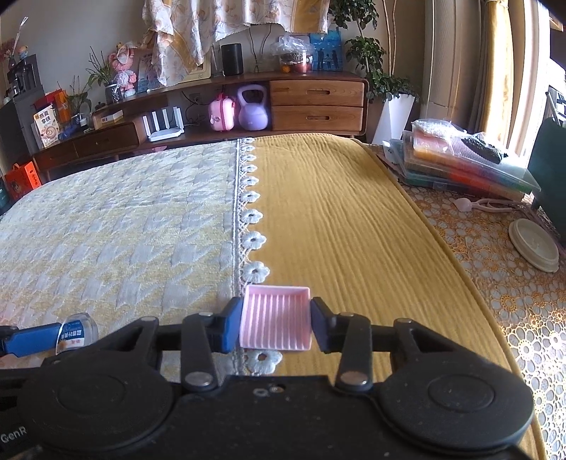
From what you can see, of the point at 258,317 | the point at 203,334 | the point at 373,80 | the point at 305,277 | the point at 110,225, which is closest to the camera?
the point at 203,334

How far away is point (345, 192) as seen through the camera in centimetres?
27.3

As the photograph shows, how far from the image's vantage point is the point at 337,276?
0.620 feet

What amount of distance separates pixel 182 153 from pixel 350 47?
1440 mm

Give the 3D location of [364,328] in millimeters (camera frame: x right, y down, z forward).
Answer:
(29, 29, 83)

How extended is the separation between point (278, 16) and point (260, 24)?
212mm

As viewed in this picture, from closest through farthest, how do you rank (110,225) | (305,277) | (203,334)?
(203,334), (305,277), (110,225)

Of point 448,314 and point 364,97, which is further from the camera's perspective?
point 364,97

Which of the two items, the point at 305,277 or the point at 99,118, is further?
the point at 99,118

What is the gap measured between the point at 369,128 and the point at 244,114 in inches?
27.85

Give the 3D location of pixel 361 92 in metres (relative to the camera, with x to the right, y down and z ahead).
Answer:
(0.438, -0.787, 1.182)

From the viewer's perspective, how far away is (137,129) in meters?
1.36

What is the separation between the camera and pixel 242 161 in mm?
340

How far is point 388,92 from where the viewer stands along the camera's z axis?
3.725 ft

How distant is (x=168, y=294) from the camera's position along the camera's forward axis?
18.1 centimetres

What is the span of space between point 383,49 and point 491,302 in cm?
153.2

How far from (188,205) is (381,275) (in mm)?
202

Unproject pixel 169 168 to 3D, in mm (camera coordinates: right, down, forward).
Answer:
(-156, -104, 347)

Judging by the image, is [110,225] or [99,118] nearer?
[110,225]

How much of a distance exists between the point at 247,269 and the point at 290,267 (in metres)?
0.03

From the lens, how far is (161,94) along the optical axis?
127.7cm

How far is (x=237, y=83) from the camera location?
1290 millimetres

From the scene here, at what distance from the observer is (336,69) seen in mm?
1345
